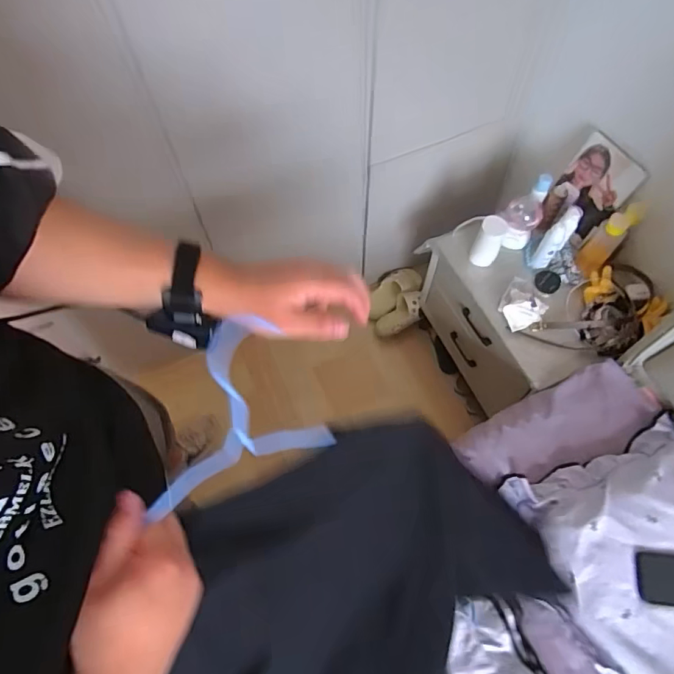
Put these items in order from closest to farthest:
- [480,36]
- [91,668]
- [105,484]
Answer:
[91,668] → [105,484] → [480,36]

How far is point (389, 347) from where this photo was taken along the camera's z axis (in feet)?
5.38

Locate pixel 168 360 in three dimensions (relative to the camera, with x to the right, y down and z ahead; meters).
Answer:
(-0.588, 0.082, 1.646)

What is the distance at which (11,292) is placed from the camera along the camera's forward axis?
0.40 metres

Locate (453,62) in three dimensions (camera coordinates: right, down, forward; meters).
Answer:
(0.255, -0.604, 1.038)

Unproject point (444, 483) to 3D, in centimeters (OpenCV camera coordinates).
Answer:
(13.4, 18.2, 58.7)

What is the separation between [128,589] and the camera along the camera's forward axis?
320 mm

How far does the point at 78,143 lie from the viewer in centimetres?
68.0

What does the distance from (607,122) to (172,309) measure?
45.89 inches

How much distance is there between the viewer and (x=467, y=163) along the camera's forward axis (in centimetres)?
132.3

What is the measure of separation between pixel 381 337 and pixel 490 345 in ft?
1.52

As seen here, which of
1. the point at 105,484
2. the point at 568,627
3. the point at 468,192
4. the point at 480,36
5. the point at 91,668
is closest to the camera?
the point at 91,668

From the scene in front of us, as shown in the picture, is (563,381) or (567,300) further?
(567,300)

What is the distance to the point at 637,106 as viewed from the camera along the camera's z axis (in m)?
1.08

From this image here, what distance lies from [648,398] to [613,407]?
12.0 cm

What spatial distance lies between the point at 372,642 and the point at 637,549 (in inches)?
20.88

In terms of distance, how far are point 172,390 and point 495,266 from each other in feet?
3.72

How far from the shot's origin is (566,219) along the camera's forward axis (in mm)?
1120

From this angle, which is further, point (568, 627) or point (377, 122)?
point (377, 122)

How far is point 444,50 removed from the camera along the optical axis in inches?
39.73

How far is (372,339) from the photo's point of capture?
5.437ft

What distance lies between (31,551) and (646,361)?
3.602ft

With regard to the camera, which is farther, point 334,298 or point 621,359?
point 621,359
